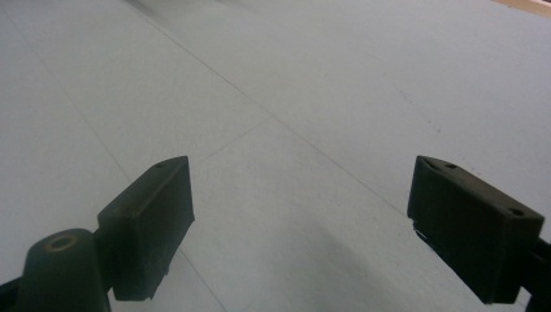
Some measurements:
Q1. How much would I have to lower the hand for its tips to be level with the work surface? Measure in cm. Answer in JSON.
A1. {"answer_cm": 4.1}

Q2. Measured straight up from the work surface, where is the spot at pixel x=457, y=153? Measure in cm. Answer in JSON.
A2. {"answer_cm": 0.0}

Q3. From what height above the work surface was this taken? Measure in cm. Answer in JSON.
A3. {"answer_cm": 13.4}

